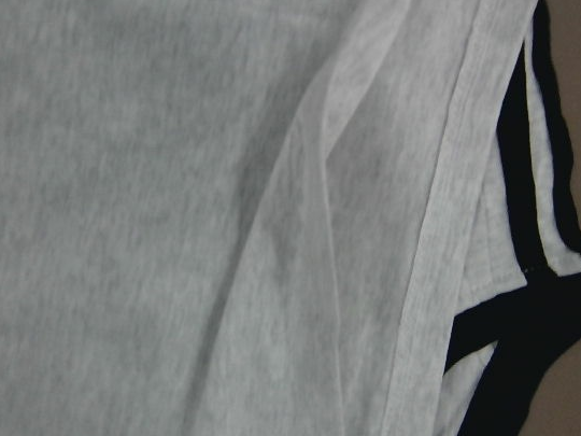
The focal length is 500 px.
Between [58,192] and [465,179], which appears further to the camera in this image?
[465,179]

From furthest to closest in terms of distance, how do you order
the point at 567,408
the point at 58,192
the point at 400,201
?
the point at 567,408 → the point at 400,201 → the point at 58,192

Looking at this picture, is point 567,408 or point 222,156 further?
point 567,408

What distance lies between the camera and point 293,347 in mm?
185

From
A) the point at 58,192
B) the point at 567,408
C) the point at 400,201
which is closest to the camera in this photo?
the point at 58,192

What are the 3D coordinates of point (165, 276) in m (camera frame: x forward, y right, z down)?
(0.172, -0.043, 0.020)

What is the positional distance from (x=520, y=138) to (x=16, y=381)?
19.8 cm

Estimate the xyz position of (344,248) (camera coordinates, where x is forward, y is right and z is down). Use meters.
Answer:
(0.182, 0.020, 0.011)

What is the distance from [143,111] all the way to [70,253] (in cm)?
5.2

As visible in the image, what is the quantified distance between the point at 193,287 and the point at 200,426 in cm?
5.2

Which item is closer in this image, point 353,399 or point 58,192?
point 58,192

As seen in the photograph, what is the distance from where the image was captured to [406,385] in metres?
0.20

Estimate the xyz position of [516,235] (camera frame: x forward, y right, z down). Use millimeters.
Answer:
(192, 88, 7)

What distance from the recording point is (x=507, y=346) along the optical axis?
0.652 ft

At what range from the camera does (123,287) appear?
0.17m

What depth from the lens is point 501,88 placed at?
182 mm

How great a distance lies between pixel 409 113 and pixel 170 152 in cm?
8.6

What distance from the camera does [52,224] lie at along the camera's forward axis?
0.537 feet

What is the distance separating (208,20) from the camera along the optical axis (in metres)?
0.16

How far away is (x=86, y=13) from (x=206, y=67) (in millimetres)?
40

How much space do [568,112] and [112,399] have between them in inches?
7.88

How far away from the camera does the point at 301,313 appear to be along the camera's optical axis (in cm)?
18.3

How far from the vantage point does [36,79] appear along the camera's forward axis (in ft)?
0.51
